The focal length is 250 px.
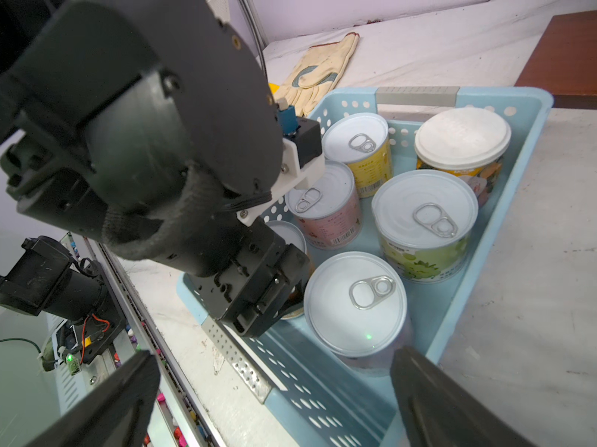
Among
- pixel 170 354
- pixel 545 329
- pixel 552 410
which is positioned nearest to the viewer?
pixel 552 410

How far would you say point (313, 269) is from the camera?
28.6cm

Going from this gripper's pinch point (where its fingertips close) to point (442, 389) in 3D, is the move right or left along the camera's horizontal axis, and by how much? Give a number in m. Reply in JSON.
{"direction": "right", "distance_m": 0.049}

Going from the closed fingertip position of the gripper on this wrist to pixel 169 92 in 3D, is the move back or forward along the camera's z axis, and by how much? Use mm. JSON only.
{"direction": "back", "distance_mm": 39}

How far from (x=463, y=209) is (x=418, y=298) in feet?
0.270

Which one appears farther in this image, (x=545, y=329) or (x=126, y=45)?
(x=545, y=329)

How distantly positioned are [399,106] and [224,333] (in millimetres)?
290

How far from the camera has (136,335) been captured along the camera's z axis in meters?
0.327

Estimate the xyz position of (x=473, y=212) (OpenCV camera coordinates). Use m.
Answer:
(0.129, -0.008, 0.202)

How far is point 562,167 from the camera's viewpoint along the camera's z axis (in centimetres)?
26.5

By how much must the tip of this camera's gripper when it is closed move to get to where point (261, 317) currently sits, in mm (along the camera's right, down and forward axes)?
(-16, 10, 72)

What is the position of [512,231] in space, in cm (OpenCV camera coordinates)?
(19.0, 0.7, 24.8)

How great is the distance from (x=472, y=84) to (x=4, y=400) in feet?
2.663

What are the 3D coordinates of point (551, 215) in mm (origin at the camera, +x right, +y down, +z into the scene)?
(219, -7, 245)

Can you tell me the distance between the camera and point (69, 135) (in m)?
0.070

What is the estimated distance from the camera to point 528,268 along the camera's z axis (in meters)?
0.228

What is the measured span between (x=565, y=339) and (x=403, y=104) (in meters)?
0.226

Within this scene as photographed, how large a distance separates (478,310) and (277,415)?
0.586 ft

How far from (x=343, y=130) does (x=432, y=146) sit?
0.109 metres

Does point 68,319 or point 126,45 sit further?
point 68,319

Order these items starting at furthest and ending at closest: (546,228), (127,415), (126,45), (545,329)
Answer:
(546,228), (545,329), (127,415), (126,45)

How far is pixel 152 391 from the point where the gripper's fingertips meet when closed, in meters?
0.046

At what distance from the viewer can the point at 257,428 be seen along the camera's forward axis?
22.5 centimetres

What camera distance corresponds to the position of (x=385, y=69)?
0.460m

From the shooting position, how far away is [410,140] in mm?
310

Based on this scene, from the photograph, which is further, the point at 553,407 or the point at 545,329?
the point at 545,329

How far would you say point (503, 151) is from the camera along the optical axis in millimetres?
213
